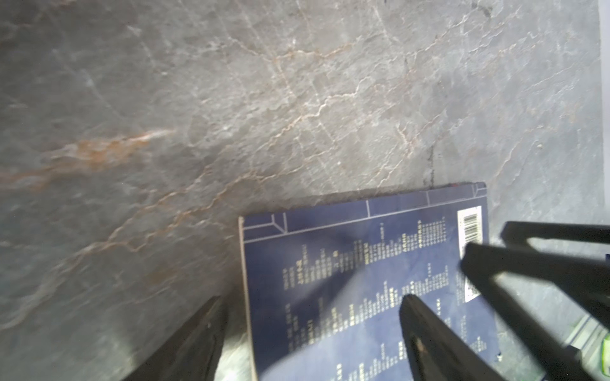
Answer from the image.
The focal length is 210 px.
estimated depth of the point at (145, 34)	8.4 centimeters
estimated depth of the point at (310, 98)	11.3 centimeters
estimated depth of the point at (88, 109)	7.8 centimeters
